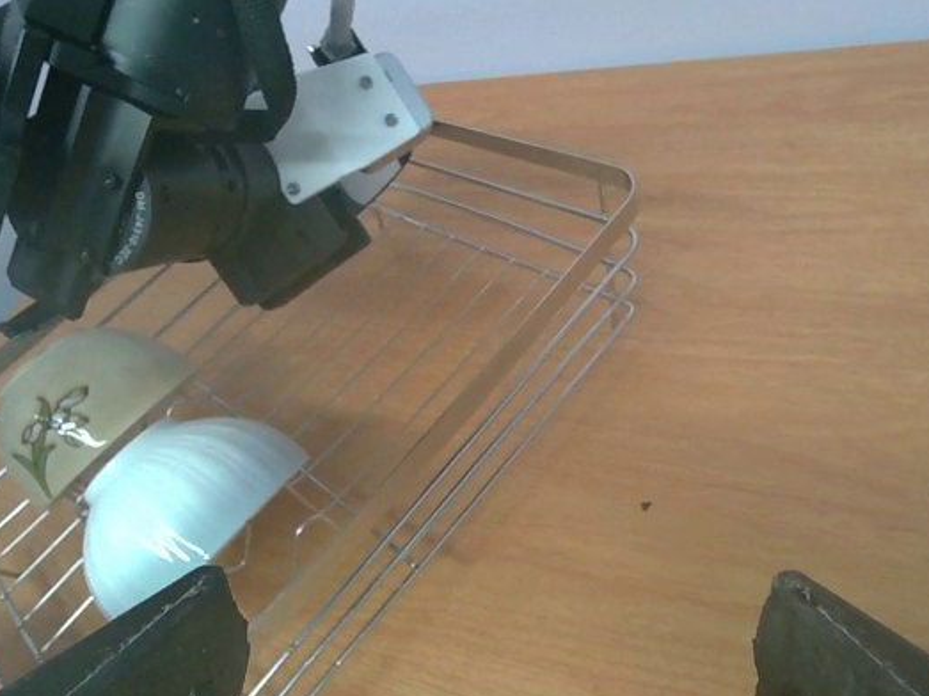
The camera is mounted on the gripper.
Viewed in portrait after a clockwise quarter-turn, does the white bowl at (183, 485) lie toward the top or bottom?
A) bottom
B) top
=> B)
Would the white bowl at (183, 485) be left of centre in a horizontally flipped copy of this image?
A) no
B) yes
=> A)
